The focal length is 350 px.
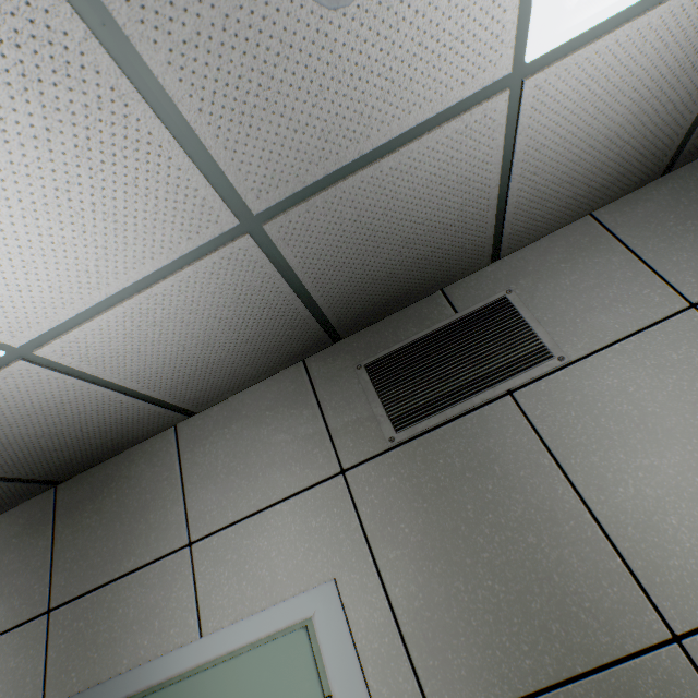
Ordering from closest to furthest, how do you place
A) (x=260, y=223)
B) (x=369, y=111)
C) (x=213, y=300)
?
(x=369, y=111), (x=260, y=223), (x=213, y=300)

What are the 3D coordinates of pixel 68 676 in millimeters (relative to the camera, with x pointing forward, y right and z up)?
(1764, -1419, -1656)

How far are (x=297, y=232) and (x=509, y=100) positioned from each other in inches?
34.2

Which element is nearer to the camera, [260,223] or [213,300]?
[260,223]

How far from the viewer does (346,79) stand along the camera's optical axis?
958 millimetres

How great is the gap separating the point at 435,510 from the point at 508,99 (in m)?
1.65

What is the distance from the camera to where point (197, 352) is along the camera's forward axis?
5.51 feet

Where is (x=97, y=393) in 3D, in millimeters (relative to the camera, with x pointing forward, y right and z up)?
(1649, -1188, -209)

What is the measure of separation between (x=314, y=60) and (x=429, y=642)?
204cm

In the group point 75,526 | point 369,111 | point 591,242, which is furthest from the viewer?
point 75,526

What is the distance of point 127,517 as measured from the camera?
2.03m

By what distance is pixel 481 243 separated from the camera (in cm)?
180

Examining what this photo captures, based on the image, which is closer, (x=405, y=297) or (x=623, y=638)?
(x=623, y=638)

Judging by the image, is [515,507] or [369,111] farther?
[515,507]

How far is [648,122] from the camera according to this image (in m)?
1.53

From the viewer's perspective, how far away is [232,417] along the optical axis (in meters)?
2.10

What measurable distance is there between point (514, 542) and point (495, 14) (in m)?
1.83

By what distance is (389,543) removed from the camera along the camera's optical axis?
1.59 meters

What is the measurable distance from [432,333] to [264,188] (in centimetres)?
117

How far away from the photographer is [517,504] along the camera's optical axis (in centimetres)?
151

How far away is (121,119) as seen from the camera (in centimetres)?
85

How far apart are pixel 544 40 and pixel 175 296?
1.50 m

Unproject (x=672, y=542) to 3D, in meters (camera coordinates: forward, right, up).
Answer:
(1.32, 1.22, -0.73)
